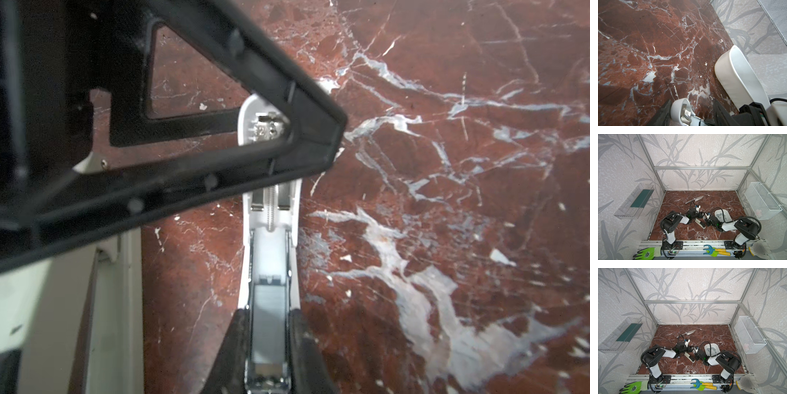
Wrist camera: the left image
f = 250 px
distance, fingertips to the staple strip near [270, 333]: 8 mm
